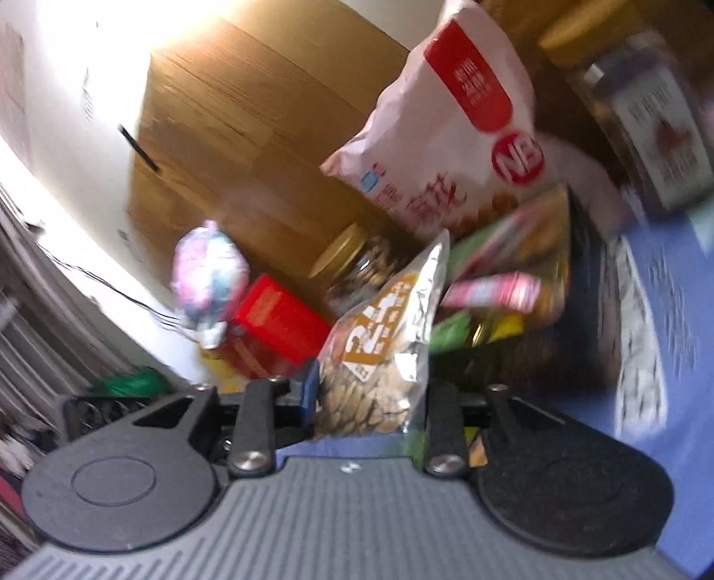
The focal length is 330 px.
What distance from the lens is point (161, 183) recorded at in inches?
20.42

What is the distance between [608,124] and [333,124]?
284 millimetres

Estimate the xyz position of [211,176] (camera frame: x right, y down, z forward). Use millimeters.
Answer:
(-217, -173, 467)

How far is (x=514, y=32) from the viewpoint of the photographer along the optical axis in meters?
0.193

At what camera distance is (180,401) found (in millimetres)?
78

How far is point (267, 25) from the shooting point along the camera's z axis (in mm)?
272

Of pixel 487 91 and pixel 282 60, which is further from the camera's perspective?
pixel 282 60

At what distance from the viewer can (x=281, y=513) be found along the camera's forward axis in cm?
4.4

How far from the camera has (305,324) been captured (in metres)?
0.543

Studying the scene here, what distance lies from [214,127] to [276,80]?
5.02 inches

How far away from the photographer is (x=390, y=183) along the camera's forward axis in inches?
12.00

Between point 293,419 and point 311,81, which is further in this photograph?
point 311,81

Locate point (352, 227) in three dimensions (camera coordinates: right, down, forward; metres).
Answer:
(0.003, -0.076, 0.412)

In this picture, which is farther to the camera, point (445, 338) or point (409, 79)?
point (409, 79)

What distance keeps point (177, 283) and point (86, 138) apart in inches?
17.28

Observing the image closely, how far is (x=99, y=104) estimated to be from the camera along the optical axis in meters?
0.427

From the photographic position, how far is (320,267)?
1.320 feet

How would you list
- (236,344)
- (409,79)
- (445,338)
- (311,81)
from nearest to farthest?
(445,338), (409,79), (311,81), (236,344)

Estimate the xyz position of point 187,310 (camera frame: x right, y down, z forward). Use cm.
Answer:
(-26.3, 3.8, 49.0)

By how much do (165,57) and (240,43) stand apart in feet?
0.429

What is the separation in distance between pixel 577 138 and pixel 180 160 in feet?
1.773

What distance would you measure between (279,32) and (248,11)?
0.050m

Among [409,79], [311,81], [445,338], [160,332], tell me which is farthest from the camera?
[160,332]
